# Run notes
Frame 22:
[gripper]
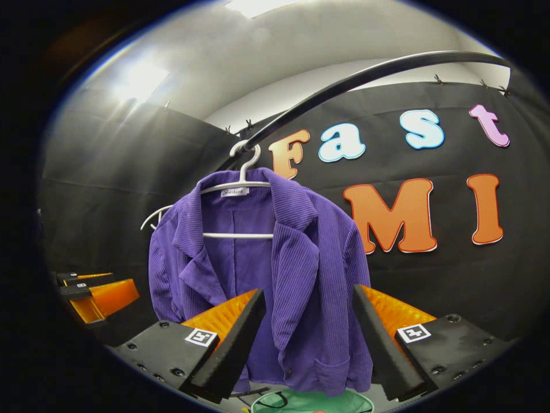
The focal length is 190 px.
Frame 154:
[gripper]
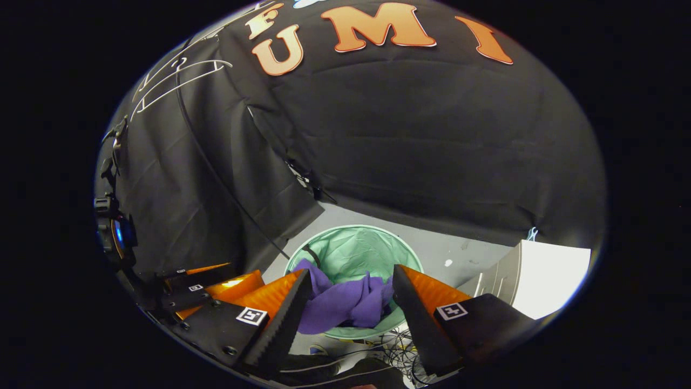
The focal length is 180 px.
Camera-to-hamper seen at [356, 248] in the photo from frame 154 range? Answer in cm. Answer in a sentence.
The hamper seen at [356, 248] in the photo from frame 154 sits 54.9 centimetres from the camera.
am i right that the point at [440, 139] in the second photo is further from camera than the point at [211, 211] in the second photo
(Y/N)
N
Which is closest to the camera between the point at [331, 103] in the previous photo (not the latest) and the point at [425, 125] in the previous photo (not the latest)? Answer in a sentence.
The point at [331, 103] in the previous photo (not the latest) and the point at [425, 125] in the previous photo (not the latest) differ in depth, and the closer of them is the point at [425, 125] in the previous photo (not the latest).
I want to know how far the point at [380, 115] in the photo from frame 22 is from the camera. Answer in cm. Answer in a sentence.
The image puts the point at [380, 115] in the photo from frame 22 at a depth of 69.9 centimetres.
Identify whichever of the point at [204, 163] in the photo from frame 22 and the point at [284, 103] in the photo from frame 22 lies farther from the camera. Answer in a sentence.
As for the point at [204, 163] in the photo from frame 22 and the point at [284, 103] in the photo from frame 22, the farther away is the point at [284, 103] in the photo from frame 22.
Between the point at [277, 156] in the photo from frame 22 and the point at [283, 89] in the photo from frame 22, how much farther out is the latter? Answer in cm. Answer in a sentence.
The camera's distance to the point at [283, 89] in the photo from frame 22 is greater than its distance to the point at [277, 156] in the photo from frame 22 by 49.3 centimetres.
